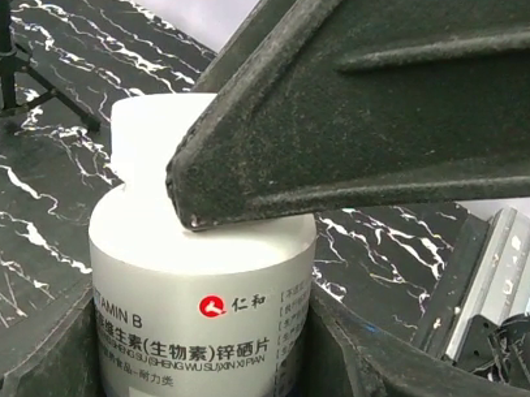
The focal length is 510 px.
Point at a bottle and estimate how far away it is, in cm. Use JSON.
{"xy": [201, 311], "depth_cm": 9.7}
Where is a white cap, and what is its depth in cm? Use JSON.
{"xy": [149, 125], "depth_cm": 9.4}
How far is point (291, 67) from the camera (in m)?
0.079
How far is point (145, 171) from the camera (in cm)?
9.7
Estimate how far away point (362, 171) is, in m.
0.086
